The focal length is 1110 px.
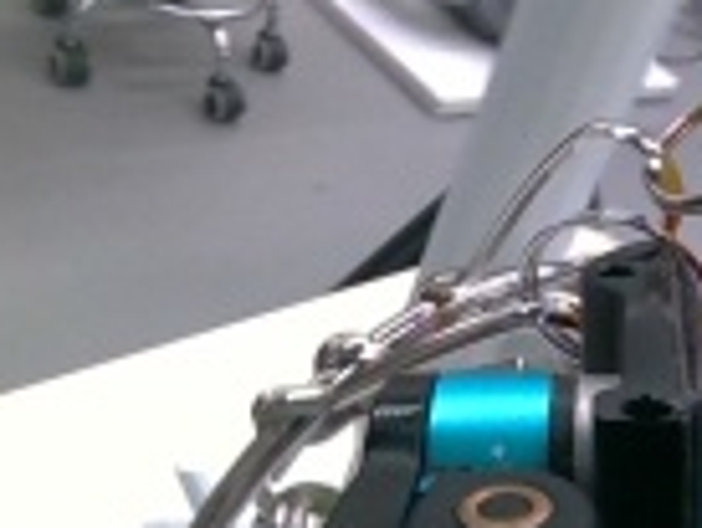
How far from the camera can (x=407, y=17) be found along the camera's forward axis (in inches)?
87.89

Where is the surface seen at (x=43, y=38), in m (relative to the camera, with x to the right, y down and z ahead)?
(-0.445, -0.339, 1.827)

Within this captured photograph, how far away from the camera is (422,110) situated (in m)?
1.992

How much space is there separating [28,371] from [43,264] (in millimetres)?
182

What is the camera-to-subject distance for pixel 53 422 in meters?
0.413

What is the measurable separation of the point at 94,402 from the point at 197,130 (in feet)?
4.395

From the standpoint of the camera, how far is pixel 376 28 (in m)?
2.154

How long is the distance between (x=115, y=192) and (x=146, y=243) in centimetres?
11.4

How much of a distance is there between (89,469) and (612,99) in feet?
0.980

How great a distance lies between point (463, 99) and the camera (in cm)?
202.4

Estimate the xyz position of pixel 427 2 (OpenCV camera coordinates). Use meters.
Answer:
(0.164, -0.540, 2.330)

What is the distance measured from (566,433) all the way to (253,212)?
60.20 inches

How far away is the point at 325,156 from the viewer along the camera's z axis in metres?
1.785

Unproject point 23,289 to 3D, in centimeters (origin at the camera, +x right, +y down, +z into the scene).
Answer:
(-35.5, 2.9, 136.6)

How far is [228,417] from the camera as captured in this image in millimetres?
432

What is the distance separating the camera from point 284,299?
146.7cm

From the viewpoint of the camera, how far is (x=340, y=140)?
183.8 cm
